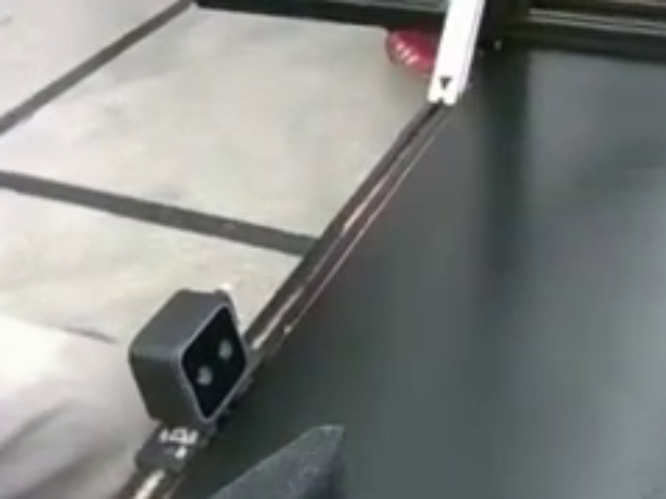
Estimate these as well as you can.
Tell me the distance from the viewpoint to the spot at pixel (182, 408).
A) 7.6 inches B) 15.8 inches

B)

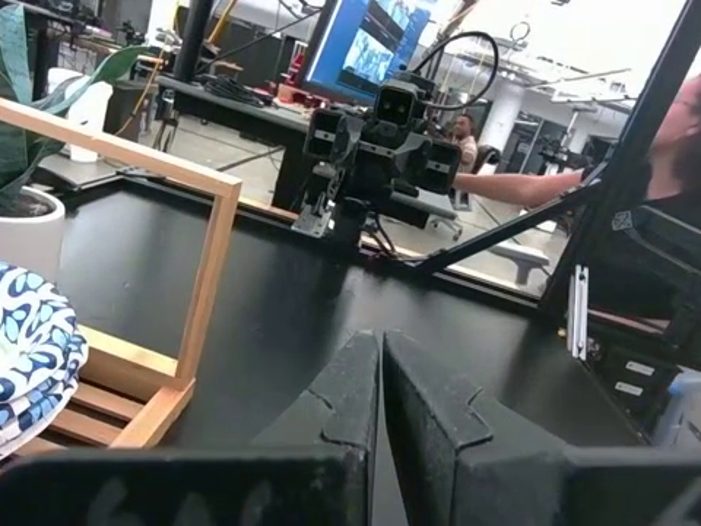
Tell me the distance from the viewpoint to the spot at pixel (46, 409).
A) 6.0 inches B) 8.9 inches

B)

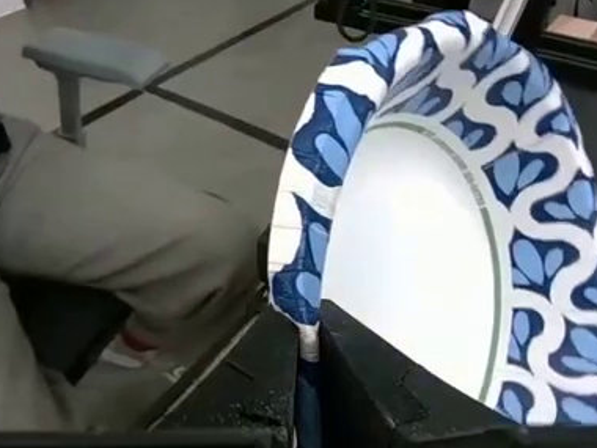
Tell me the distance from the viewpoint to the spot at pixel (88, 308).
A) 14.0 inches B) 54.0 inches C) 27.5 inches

C)

